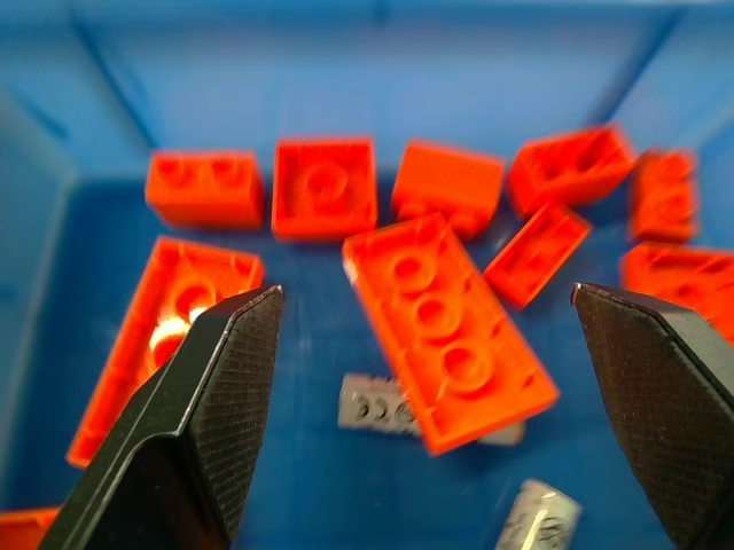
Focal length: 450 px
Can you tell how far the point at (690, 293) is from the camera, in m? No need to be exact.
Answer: 0.13m
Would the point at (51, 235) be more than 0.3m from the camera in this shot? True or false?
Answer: false
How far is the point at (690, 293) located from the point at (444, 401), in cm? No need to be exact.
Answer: 9cm
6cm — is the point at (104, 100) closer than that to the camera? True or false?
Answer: false
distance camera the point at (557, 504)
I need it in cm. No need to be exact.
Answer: 12cm
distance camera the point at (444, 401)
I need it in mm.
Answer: 112mm
